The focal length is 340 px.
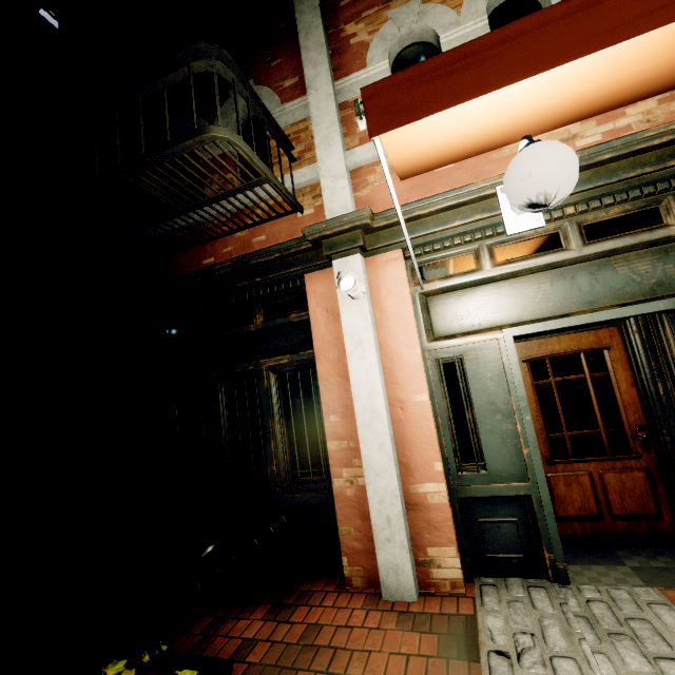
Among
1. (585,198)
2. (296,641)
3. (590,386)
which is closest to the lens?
(296,641)

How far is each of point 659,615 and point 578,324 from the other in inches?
81.1

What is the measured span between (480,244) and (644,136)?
134 cm

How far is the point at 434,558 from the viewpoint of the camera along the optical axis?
9.62 feet

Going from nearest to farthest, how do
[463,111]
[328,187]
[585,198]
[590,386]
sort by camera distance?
[463,111]
[585,198]
[328,187]
[590,386]

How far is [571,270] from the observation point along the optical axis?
3.01 metres

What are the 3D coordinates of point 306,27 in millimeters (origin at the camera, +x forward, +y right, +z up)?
(3822, -352, 3506)

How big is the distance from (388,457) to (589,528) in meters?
2.52

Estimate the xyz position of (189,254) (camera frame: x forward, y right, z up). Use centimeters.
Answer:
(423, -186, 104)

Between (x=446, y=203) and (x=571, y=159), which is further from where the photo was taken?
(x=446, y=203)

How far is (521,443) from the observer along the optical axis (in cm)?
292

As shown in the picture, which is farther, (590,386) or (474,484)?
(590,386)

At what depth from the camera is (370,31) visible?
3.72m

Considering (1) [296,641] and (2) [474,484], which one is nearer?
(1) [296,641]

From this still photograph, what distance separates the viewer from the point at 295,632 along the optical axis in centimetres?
264

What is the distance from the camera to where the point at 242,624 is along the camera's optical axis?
2.83 meters

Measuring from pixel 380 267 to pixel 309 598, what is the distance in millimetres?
3174

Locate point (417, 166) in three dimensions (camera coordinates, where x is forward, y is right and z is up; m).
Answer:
(2.88, 0.68, 1.46)

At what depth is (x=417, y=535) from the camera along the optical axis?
9.84 feet

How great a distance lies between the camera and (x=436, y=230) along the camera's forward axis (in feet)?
10.5

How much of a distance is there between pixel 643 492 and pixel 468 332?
2550 millimetres

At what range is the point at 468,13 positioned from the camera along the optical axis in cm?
336

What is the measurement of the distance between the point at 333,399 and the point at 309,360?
56 centimetres
